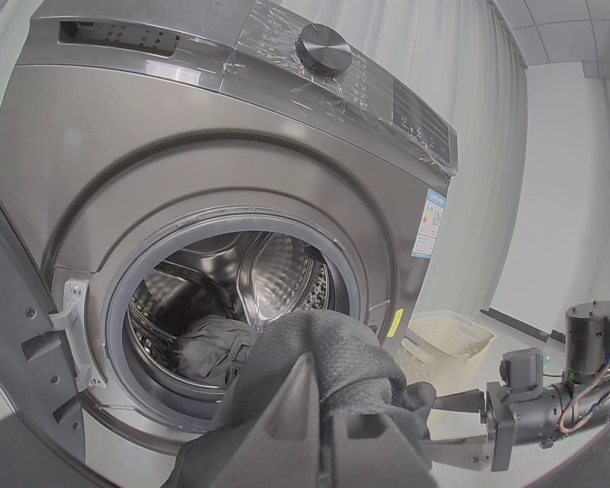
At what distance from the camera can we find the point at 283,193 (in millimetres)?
227

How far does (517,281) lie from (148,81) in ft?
9.016

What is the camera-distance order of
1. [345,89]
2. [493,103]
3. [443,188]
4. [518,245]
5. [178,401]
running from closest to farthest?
[345,89], [178,401], [443,188], [493,103], [518,245]

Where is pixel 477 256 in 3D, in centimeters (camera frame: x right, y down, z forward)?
(130.7, 10.3, 141.0)

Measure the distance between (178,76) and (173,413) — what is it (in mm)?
379

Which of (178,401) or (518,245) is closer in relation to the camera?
(178,401)

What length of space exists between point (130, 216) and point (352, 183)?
23.1 centimetres

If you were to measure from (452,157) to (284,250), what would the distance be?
0.439m

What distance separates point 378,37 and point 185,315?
3.838 ft

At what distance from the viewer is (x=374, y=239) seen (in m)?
0.296

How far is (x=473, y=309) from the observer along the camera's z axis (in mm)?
1693

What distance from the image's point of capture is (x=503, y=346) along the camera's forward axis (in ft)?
4.125

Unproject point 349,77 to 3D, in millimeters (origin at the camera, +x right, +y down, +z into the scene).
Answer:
(46, -183, 204)

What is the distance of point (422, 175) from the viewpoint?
0.298m

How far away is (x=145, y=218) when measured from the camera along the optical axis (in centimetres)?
17.5

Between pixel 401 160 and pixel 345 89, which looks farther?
pixel 401 160

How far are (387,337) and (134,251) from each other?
386 millimetres

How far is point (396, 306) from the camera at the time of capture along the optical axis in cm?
35.2

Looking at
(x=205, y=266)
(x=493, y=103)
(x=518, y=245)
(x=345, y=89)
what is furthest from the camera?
(x=518, y=245)

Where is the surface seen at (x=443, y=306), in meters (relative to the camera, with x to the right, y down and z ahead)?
(0.936, 0.435, 1.327)

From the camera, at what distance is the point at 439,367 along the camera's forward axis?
1.728 ft

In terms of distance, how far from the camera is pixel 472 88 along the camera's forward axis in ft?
3.087

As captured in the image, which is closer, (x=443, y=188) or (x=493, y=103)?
(x=443, y=188)
